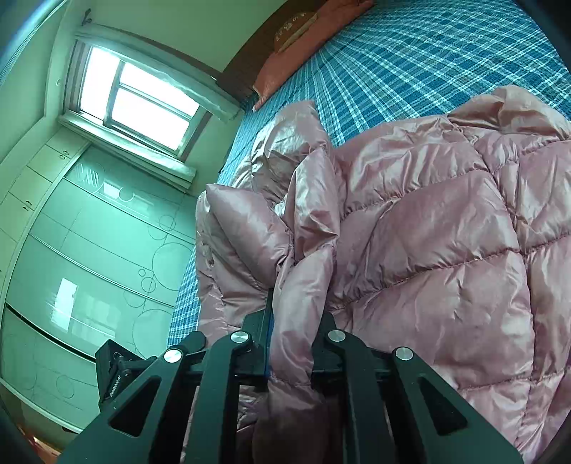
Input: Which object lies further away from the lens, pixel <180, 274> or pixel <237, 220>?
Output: pixel <180, 274>
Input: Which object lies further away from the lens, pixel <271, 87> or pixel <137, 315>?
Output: pixel <137, 315>
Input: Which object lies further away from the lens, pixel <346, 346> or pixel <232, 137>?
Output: pixel <232, 137>
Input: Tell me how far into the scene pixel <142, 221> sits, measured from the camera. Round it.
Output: around 1.9 metres
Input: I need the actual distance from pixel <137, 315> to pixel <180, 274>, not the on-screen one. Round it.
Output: around 0.6 metres
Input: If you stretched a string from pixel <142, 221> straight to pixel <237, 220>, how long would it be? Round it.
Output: around 2.3 metres
